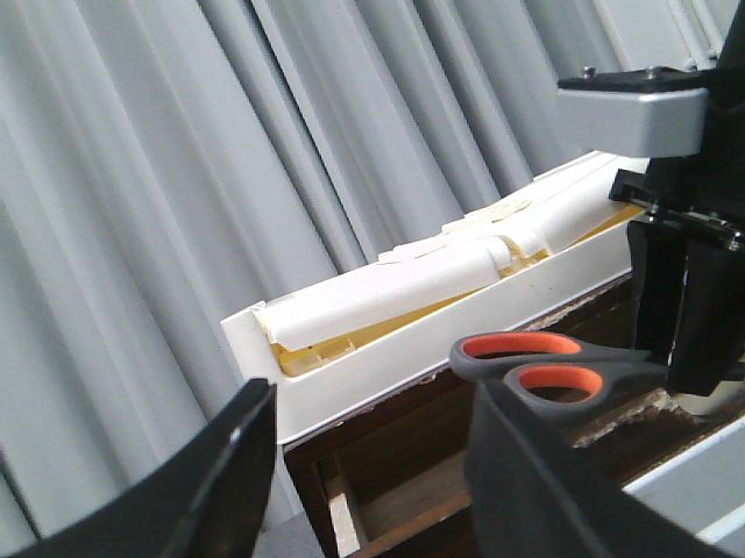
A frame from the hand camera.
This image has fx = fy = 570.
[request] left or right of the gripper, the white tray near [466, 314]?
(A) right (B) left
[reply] A
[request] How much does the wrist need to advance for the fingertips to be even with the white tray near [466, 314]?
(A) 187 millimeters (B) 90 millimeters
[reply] A
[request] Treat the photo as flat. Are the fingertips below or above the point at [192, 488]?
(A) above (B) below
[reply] A
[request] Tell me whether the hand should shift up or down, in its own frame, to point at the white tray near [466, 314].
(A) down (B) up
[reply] A
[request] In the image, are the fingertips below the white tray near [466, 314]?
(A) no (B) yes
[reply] B
